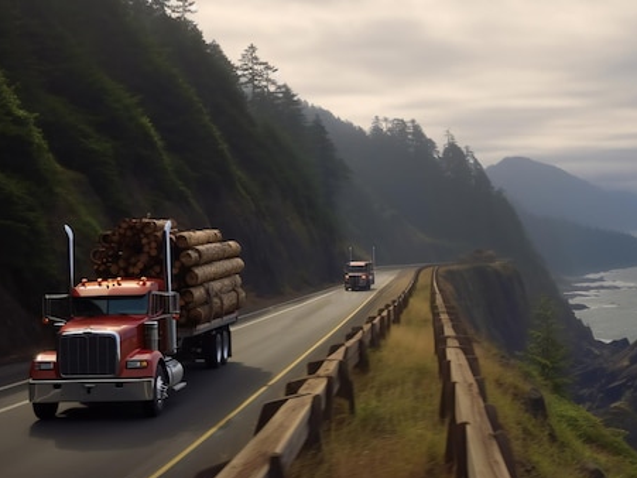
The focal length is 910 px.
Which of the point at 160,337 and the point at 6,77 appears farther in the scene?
the point at 6,77

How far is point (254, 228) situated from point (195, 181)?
24.0 feet

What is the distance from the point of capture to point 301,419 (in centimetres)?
747

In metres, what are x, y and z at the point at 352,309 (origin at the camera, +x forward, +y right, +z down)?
(45.15, 1.68, 3.48)

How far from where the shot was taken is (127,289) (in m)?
16.6

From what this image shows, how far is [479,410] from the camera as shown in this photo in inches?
311

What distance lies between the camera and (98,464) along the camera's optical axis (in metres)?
11.6

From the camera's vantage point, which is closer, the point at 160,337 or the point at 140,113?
the point at 160,337

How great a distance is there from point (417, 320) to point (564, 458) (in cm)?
1819

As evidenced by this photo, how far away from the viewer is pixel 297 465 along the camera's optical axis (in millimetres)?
8558

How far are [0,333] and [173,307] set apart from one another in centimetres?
1118

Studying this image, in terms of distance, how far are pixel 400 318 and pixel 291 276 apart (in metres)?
43.5

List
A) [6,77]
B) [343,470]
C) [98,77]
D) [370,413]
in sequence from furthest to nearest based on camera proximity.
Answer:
[98,77] → [6,77] → [370,413] → [343,470]

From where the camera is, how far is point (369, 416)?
1183 centimetres

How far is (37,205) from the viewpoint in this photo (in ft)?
98.9

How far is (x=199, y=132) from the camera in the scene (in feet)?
212

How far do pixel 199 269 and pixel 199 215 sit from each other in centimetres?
3518

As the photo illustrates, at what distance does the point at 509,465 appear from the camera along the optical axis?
6308mm

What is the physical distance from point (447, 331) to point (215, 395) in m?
4.61

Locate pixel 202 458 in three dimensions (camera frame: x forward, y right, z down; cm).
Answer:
(1170, -150, 285)

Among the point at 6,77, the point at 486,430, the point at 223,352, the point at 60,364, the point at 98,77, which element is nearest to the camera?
the point at 486,430

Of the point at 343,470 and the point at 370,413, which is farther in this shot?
the point at 370,413

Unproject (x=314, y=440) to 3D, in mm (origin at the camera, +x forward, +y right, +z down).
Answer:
(8660, -41, 1926)
